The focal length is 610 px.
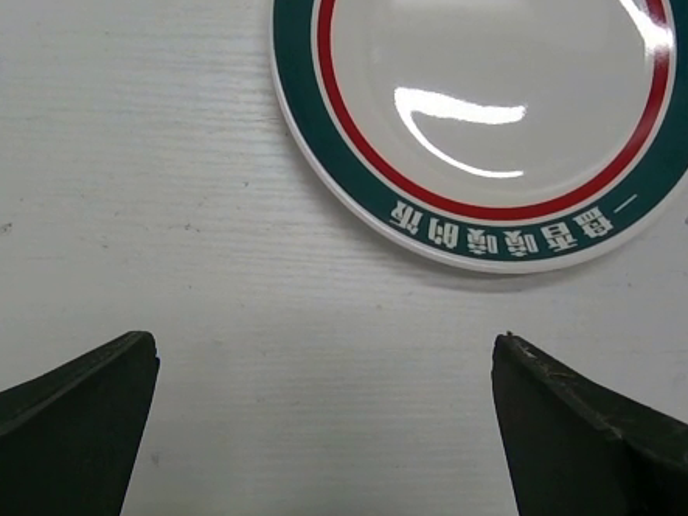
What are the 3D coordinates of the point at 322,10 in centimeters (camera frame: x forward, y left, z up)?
(23.8, 0.8, 9.6)

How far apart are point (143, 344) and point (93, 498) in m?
0.039

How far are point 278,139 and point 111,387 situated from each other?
0.457 feet

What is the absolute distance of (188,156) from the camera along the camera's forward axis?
0.236 meters

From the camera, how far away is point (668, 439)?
0.081 meters

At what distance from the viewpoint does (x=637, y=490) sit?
0.074 meters

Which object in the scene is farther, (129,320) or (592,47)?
(592,47)

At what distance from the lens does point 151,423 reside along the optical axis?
0.228 m

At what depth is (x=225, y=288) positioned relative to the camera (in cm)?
23.3

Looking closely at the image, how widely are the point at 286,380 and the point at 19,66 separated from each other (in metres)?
0.158

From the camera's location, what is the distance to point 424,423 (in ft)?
0.771

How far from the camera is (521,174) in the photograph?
0.799 feet

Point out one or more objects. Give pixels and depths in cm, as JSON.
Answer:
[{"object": "green-rimmed plate", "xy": [497, 72], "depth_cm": 24.7}]

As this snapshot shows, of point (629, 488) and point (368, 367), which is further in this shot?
point (368, 367)

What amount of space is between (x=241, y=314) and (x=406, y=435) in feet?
0.259

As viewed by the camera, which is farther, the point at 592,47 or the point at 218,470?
the point at 592,47

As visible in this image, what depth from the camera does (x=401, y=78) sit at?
24.4 centimetres

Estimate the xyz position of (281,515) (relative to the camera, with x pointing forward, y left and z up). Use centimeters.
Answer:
(22.8, 2.4, -9.8)
